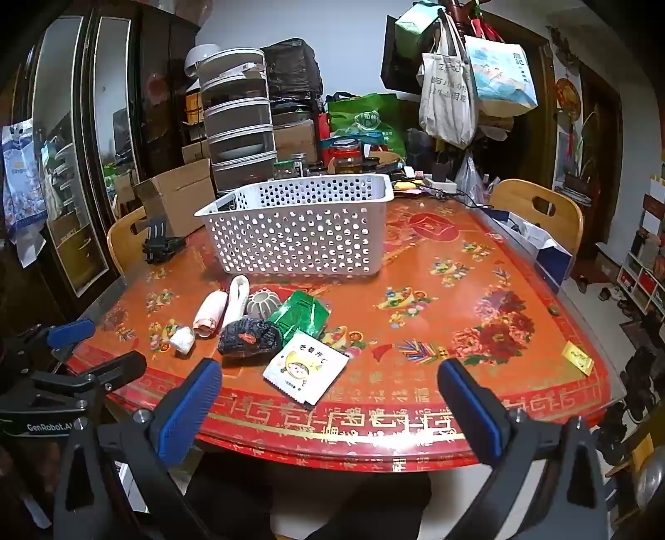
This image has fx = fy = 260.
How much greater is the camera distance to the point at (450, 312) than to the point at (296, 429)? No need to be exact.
about 0.10 m

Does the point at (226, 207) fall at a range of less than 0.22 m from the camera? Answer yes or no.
no

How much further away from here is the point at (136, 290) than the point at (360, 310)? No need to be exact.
about 0.10 m

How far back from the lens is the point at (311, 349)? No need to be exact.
about 0.25 m

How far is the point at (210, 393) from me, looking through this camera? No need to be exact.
about 0.10 m

